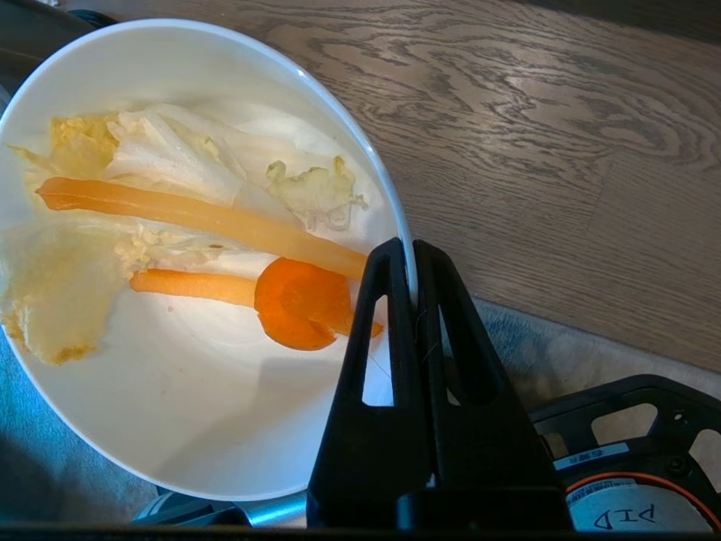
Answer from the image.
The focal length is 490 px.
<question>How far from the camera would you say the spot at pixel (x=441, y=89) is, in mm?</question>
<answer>703 millimetres.</answer>
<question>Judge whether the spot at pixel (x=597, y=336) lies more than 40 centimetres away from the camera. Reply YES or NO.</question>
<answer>YES.</answer>
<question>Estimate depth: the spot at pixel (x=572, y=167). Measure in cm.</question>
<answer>68.5 centimetres.</answer>
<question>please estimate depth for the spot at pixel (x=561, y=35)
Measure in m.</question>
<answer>0.654 metres.</answer>
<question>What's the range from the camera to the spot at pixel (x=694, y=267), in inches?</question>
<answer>26.6 inches.</answer>
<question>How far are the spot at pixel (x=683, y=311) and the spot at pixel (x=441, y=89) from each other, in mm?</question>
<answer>481 millimetres.</answer>
